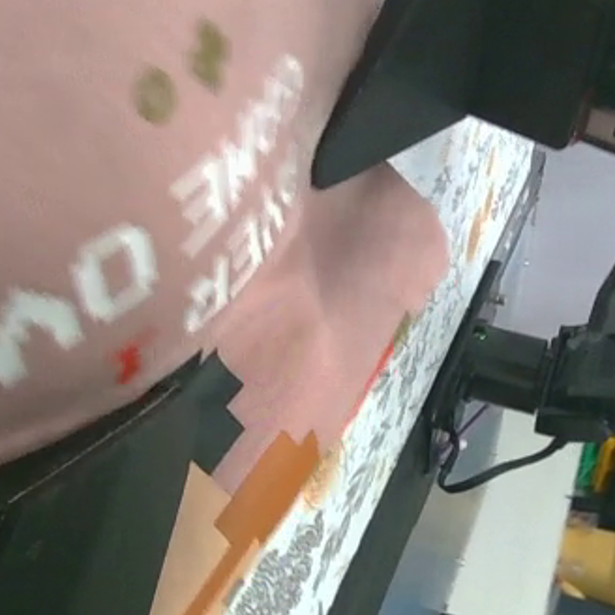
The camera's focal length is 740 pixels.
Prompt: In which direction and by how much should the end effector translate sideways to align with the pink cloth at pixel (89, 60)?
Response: left by 40mm

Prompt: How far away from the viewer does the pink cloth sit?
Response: 93mm

